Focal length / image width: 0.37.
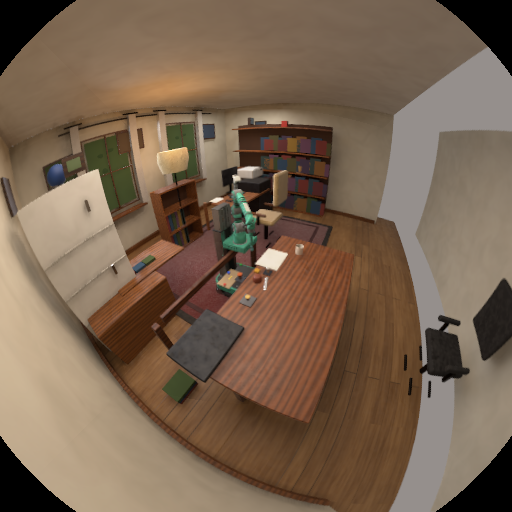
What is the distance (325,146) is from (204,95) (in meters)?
2.867

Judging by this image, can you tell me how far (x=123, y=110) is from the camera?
2228 mm

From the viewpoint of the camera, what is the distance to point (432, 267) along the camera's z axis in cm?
273.7

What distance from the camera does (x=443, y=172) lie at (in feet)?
7.920

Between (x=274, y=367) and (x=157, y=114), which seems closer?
(x=274, y=367)

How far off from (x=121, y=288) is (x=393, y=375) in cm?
328.2

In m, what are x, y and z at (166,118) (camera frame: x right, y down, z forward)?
(-2.056, -3.159, 3.177)

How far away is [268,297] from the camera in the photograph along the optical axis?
1570 millimetres

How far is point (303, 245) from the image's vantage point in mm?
2214

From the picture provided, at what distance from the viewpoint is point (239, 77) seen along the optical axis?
1907 millimetres

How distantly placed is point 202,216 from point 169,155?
248.6cm

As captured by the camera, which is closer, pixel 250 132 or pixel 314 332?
pixel 314 332

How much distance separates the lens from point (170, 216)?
307.0 cm

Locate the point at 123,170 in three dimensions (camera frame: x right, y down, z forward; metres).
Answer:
(-2.596, -1.675, 2.788)

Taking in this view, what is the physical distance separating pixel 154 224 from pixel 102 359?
3.247 metres

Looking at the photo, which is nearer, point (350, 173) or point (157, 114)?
point (157, 114)

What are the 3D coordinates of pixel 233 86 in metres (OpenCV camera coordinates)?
(-0.395, -2.977, 2.349)

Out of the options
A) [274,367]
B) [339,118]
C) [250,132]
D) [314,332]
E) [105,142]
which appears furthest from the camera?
[250,132]

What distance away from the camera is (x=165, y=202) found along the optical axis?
314.0cm

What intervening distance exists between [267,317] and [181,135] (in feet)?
14.794

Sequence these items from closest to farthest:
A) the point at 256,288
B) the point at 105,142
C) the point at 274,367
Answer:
the point at 274,367 → the point at 256,288 → the point at 105,142

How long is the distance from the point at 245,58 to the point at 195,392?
3.606 meters

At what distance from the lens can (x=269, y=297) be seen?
1569 millimetres
